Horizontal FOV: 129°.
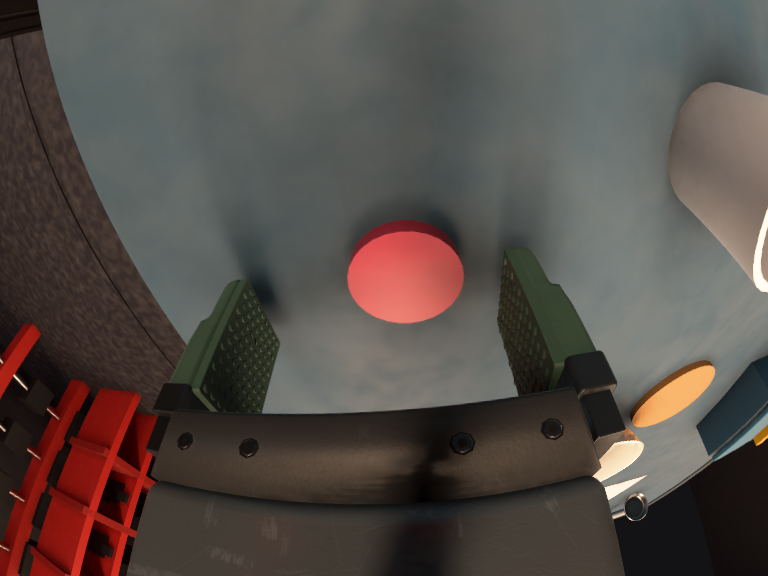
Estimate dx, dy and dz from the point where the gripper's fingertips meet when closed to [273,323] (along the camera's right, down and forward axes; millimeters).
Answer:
(-50, 11, 24)

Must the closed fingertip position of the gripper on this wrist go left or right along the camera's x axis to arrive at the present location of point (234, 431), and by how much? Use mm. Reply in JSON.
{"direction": "left", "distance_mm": 31}

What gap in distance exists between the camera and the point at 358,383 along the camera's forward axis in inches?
7.28

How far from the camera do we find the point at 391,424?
6.3 cm

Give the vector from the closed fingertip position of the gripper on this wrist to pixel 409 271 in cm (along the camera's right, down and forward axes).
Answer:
(1.2, -1.1, -0.6)

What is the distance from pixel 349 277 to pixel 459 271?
0.04 meters

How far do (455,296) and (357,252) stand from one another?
0.140 ft

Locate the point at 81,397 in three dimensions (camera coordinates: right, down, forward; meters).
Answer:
(-2.241, 0.811, 1.726)

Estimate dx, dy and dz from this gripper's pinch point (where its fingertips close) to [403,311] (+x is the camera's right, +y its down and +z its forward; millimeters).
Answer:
(10, 4, 7)

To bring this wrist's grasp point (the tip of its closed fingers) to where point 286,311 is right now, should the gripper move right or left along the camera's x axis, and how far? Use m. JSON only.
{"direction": "left", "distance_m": 0.042}

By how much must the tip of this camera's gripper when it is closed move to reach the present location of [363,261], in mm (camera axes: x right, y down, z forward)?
(-5, -15, -9)

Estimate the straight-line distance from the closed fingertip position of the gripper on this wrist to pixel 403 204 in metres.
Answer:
0.04

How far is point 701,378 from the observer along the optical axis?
190 millimetres

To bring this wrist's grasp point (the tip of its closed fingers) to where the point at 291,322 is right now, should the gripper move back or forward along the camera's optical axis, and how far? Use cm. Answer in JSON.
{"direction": "forward", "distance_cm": 2.4}

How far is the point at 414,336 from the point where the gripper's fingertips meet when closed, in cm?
3.7

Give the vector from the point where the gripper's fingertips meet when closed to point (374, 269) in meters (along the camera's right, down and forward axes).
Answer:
(-0.001, -0.012, -0.007)

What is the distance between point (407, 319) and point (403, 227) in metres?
0.04

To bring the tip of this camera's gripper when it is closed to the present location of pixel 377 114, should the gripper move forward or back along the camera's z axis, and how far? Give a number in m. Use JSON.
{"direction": "back", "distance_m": 0.035}

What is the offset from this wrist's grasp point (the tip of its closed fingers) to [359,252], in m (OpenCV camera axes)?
(-0.006, -0.018, -0.011)

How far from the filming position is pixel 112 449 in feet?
4.67
